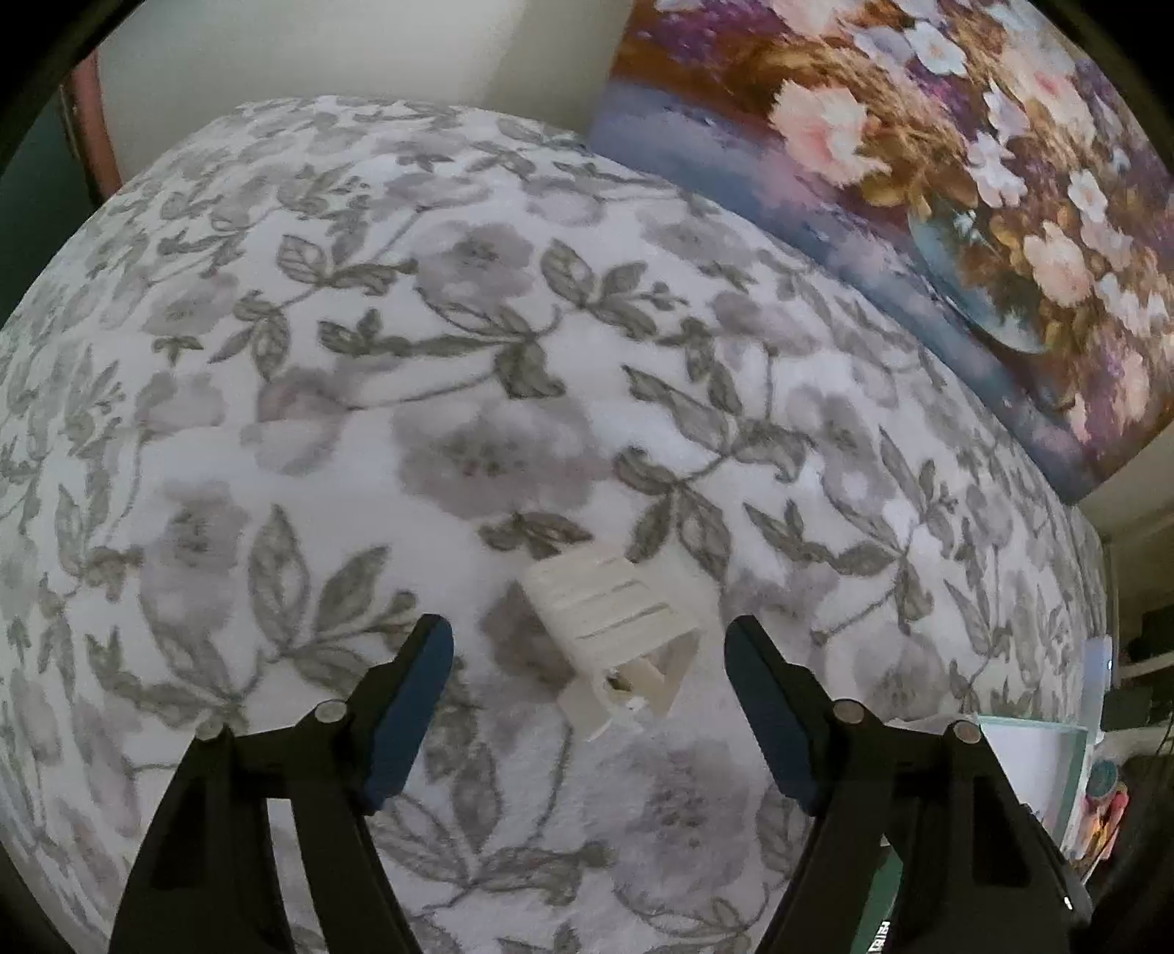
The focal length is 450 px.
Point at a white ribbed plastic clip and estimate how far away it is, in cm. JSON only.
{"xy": [629, 647], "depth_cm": 9.8}
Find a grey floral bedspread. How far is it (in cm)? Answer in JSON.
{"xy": [360, 359], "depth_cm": 16.6}
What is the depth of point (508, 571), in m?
0.15
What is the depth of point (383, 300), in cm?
17.9
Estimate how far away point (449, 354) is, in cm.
17.4
